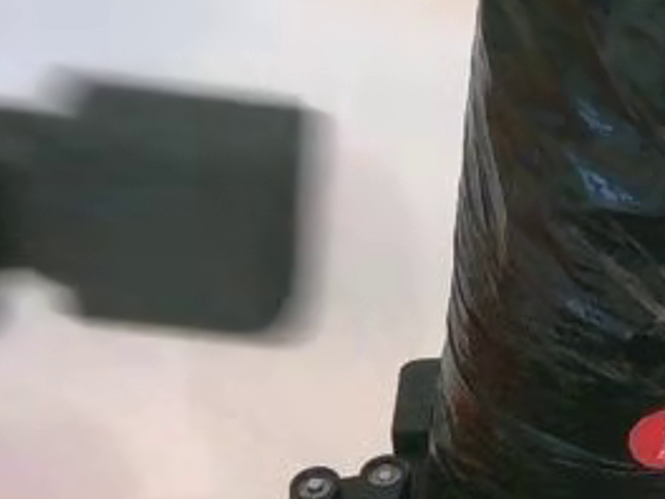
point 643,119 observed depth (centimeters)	8.3
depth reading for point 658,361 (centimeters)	9.6
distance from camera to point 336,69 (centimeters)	24.7
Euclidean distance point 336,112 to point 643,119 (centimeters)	17.3
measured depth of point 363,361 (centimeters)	28.5
